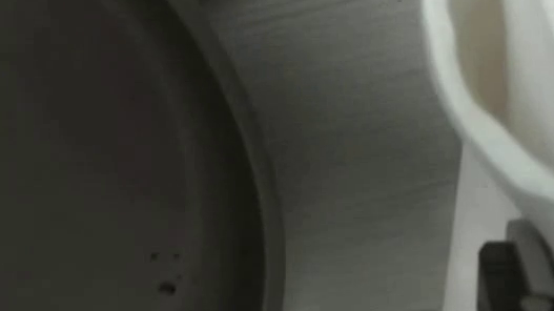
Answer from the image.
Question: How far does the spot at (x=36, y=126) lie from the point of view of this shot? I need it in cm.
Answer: About 31.3 centimeters.

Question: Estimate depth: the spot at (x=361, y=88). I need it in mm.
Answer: Roughly 288 millimeters from the viewpoint.

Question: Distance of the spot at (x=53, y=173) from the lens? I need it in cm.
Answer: 32.1 centimeters.

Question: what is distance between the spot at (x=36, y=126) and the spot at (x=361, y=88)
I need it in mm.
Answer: Roughly 123 millimeters.

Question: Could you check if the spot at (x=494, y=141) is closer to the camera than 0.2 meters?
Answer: Yes.

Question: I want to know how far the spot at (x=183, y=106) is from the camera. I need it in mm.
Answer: Somewhere near 298 millimeters.

